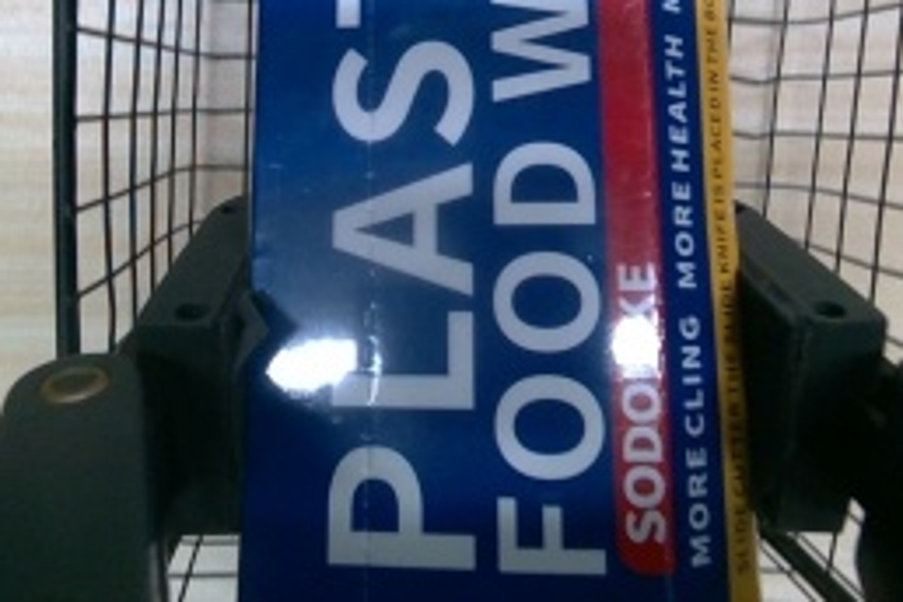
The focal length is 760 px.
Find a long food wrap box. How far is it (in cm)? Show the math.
Location: (498, 470)
Edges: (253, 196), (729, 196)
Size in pixels = 729 - 253 = 476 px
Physical size ≈ 4.4 cm
Depth = focal length · physical size / size in pixels = 760 · 4.4 / 476 = 7.0 cm
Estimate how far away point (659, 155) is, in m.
0.069
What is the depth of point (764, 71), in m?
0.189
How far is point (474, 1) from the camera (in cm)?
7.0
